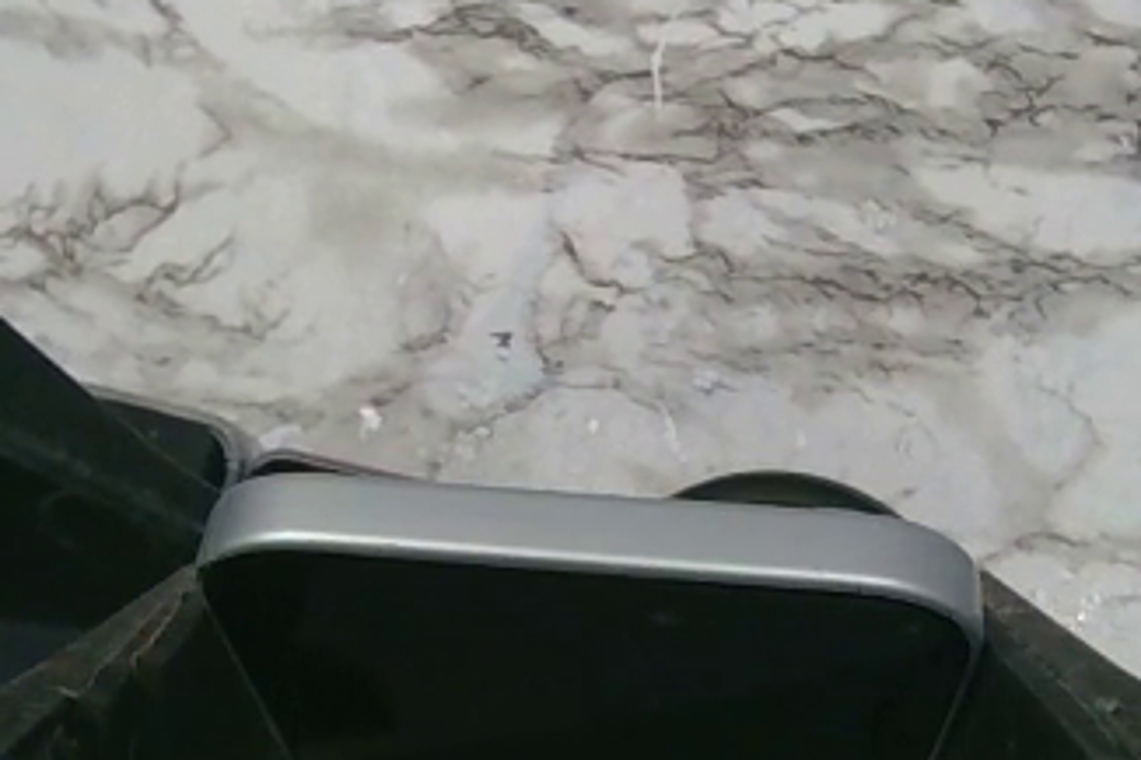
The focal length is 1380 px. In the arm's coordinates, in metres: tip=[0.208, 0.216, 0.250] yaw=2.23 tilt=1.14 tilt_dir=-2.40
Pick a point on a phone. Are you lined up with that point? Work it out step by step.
Phone: pixel (610, 740)
Going straight down, the gripper lands at: (594, 606)
Error right in the picture: about 0.003 m
Error up in the picture: about -0.014 m
Picture right, in the arm's axes = (cos(yaw), sin(yaw)) = (cos(2.23), sin(2.23)) = (-0.612, 0.790)
Picture up, in the arm's axes = (-sin(yaw), cos(yaw)) = (-0.790, -0.612)
Move = error right * picture right + error up * picture up = 0.003 * (-0.612, 0.790) + (-0.014) * (-0.790, -0.612) = (0.009, 0.011) m
Goal = tip + move = (0.208, 0.216) + (0.009, 0.011) = (0.217, 0.227) m
Length of the move = sqrt(0.009^2 + 0.011^2) = 0.014 m
Lined up (within 0.02 m)? 0.014 < 0.02, so yes
